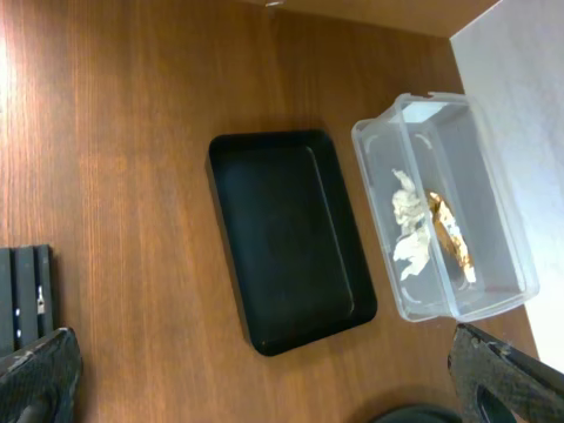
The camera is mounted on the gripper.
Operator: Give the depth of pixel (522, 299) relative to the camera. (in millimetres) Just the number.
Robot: 560
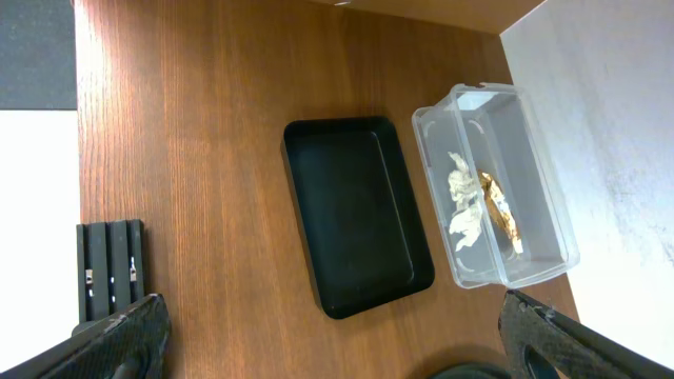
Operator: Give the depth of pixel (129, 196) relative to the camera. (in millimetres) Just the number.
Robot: 405
